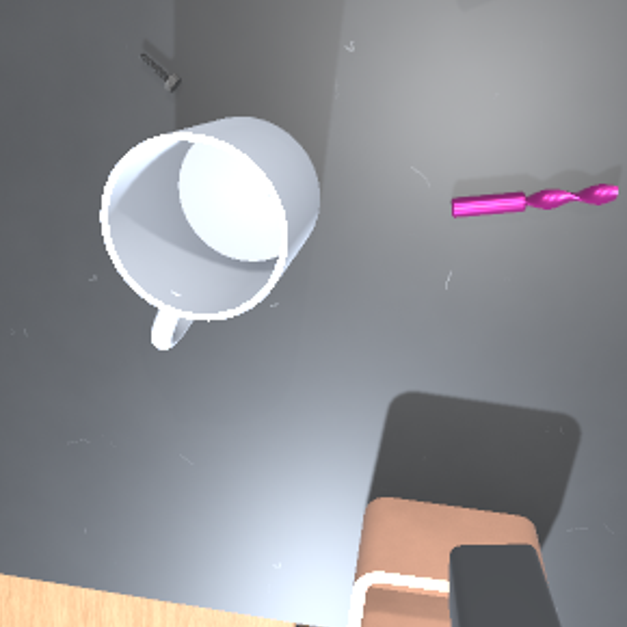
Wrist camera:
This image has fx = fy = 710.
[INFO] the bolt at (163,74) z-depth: 39.0 cm.
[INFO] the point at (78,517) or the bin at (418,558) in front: The bin at (418,558).
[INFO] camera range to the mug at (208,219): 41.2 cm.
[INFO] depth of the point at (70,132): 41.4 cm.
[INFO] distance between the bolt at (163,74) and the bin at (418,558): 29.6 cm.
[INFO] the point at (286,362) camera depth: 43.8 cm.
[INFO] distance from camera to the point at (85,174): 42.0 cm.
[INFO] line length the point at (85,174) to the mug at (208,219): 7.1 cm.
